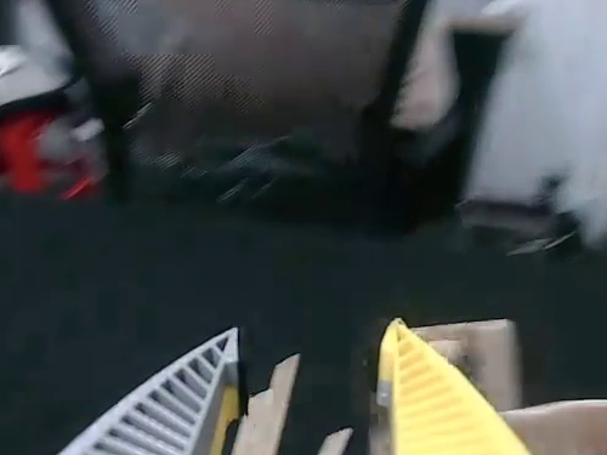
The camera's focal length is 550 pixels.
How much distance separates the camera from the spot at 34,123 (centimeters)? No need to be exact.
around 122 cm
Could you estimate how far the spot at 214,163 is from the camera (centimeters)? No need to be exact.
around 73 cm
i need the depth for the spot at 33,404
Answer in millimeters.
around 339 mm
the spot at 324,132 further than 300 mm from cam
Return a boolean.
true
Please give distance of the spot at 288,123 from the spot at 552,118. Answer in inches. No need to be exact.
around 47 in
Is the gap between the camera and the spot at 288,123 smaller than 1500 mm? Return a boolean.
true
